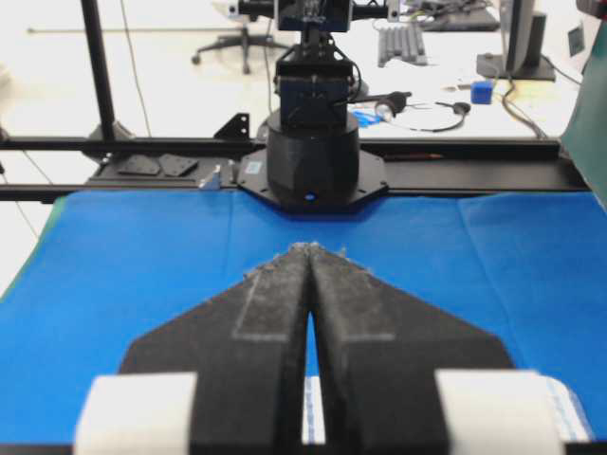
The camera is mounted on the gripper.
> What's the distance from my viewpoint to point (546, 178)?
81.6 centimetres
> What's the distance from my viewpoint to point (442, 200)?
78.8 centimetres
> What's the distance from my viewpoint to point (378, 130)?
105.1 centimetres
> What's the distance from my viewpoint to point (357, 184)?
76.0 centimetres
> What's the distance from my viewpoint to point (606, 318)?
58.7 centimetres
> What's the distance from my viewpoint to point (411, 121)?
109.1 centimetres
